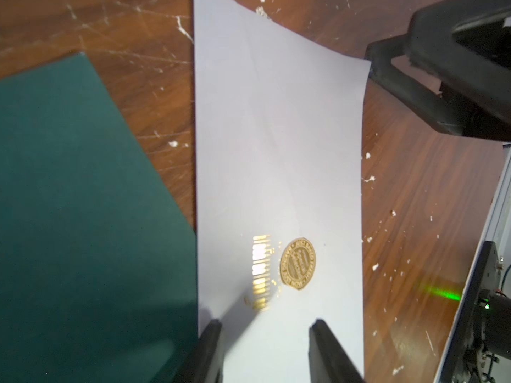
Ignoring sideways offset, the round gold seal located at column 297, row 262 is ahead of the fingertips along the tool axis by 27 mm.
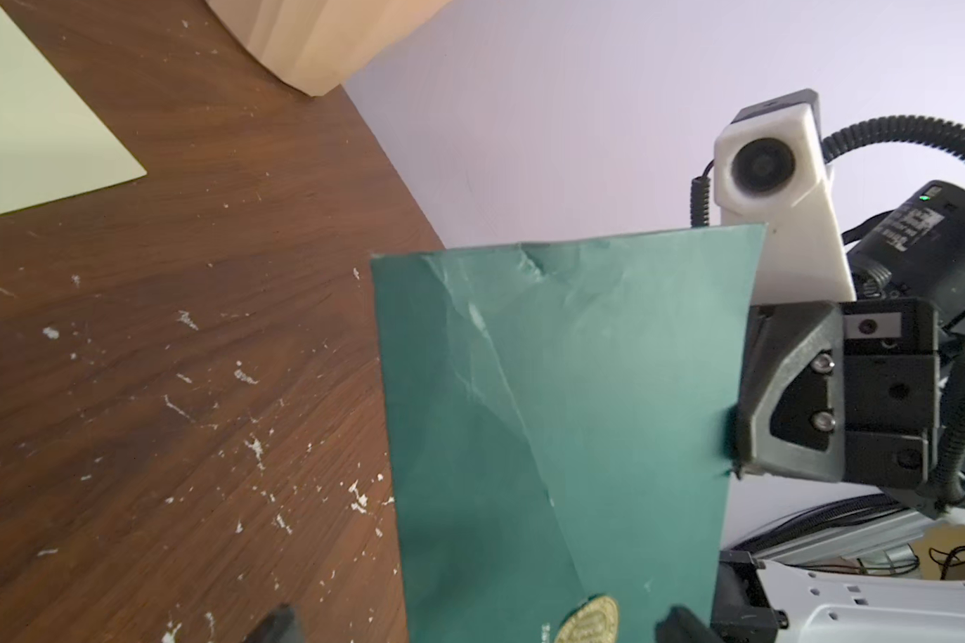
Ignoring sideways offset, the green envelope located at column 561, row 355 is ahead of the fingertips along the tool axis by 31 mm.
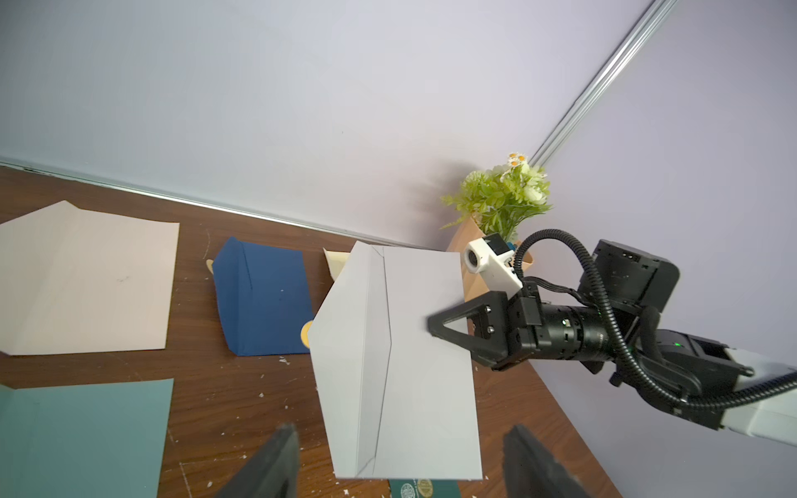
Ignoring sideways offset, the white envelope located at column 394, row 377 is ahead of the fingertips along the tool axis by 129 mm.
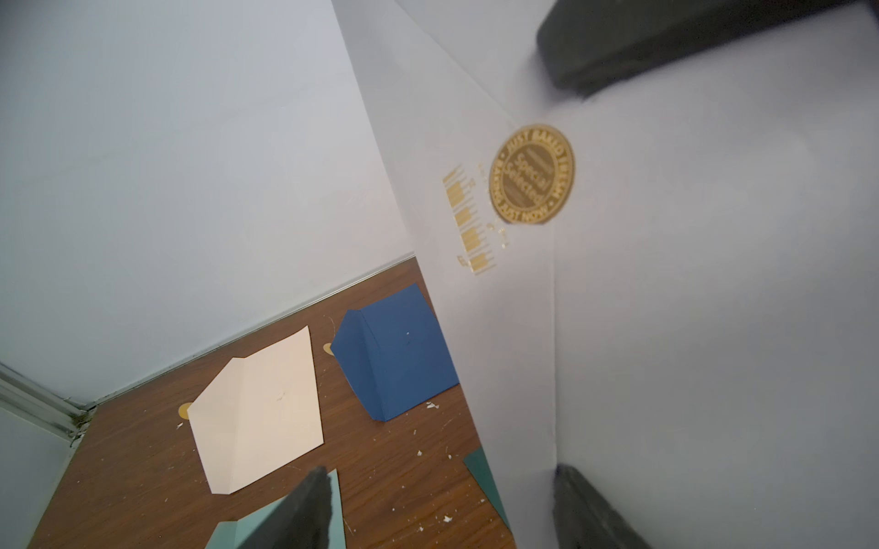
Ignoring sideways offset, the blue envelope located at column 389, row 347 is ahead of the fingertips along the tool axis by 300 mm.
